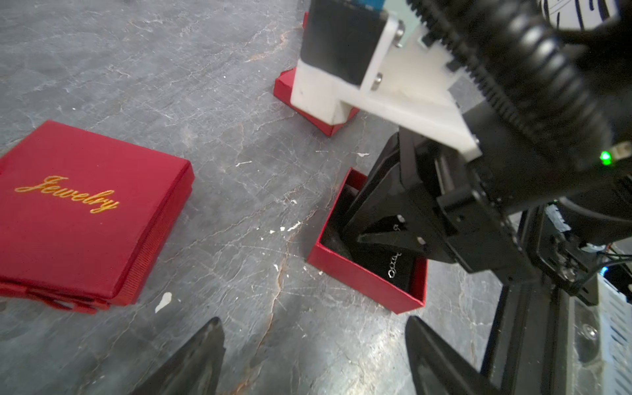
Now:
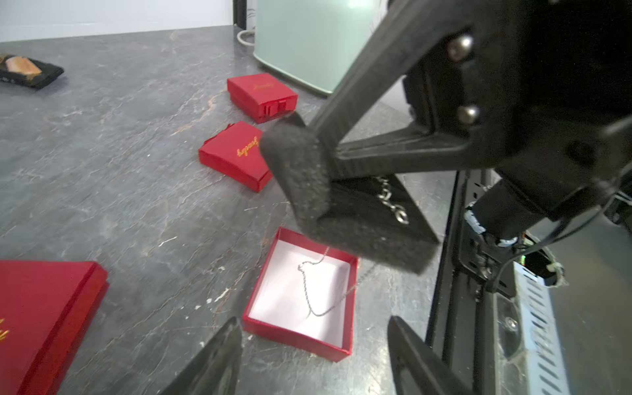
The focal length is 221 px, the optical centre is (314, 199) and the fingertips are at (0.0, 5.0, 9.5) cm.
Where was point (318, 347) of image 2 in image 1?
[389, 294]
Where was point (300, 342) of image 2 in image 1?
[371, 287]
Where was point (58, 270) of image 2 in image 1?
[160, 159]
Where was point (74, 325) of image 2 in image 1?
[170, 215]
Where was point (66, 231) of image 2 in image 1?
[152, 132]
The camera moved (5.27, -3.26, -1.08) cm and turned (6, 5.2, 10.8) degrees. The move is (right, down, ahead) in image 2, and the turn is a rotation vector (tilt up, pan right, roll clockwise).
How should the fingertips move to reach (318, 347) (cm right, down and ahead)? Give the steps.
Same point in image 1: (389, 294)
Lens distortion: small
With the camera's turn undone = (389, 294) rotated by (-6, -5.2, -10.8) degrees = (389, 305)
Shift in x = 389 - 318 = 71 px
Pixels from centre = 389 - 314 = 75 px
Depth = (focal length · move right - pixels from centre · move ahead) / shift = (221 · 5.27 - 75 · (-1.08)) / 71 = (1164.67 - (-81)) / 71 = 1245.67 / 71 = 17.5 cm
Right of the camera ≈ 0.3 cm
Down from the camera ≈ 11.0 cm
From the fingertips = (right, down, depth) - fingertips = (0.3, 11.0, 17.5) - (0.0, 5.0, 9.5) = (0.3, 6.0, 8.0) cm
Would the fingertips close on that exact spot? no
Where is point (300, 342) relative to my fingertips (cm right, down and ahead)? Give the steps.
Same point in image 1: (371, 287)
Lens distortion: small
With the camera's turn undone = (371, 287) rotated by (-6, -5.2, -10.8) degrees = (370, 302)
Shift in x = 370 - 300 = 70 px
Pixels from centre = 370 - 314 = 56 px
Depth = (focal length · move right - pixels from centre · move ahead) / shift = (221 · 5.27 - 56 · (-1.08)) / 70 = (1164.67 - (-60.48)) / 70 = 1225.15 / 70 = 17.5 cm
Right of the camera ≈ -1.1 cm
Down from the camera ≈ 10.6 cm
From the fingertips = (right, down, depth) - fingertips = (-1.1, 10.6, 17.5) - (0.0, 5.0, 9.5) = (-1.1, 5.6, 8.0) cm
Would the fingertips close on that exact spot? no
